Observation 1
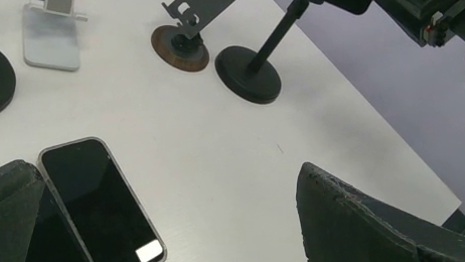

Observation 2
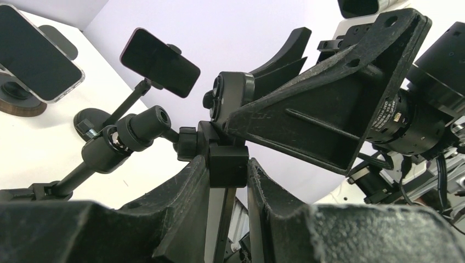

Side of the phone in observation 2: left.
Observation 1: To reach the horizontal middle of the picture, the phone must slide right.
